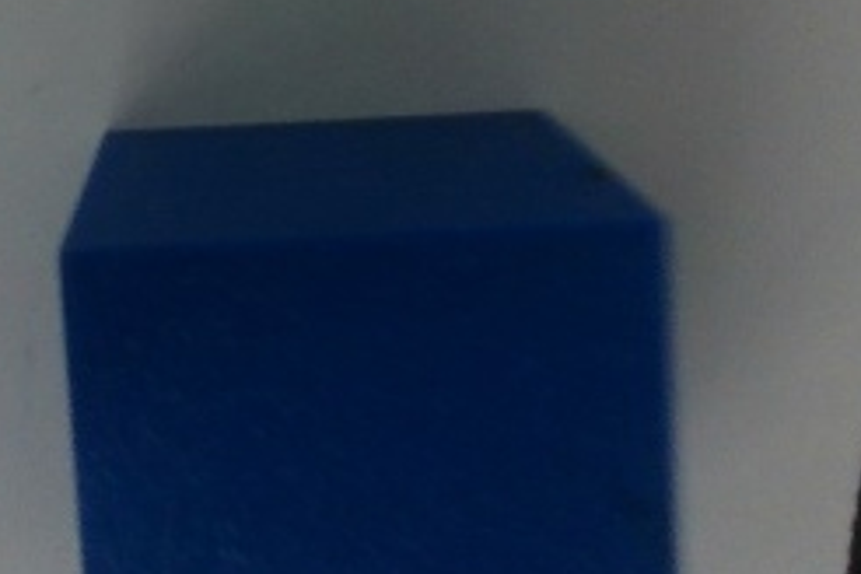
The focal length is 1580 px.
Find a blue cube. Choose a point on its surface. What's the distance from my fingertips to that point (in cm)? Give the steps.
Where the fingertips would meet: pixel (376, 488), depth ≈ 11.9 cm
Blue cube: pixel (369, 292), depth ≈ 12.8 cm
Ahead = object depth - fingertip depth = 12.8 - 11.9 = 0.9 cm
Right of the fingertips ≈ 0.0 cm
Down from the fingertips ≈ -1.3 cm
Total distance = √(ahead² + right² + down²) = √(0.9² + 0.0² + (-1.3)²) = 1.6 cm
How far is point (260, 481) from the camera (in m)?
0.130
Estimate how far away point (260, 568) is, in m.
0.132
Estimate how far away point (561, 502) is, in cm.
13.1
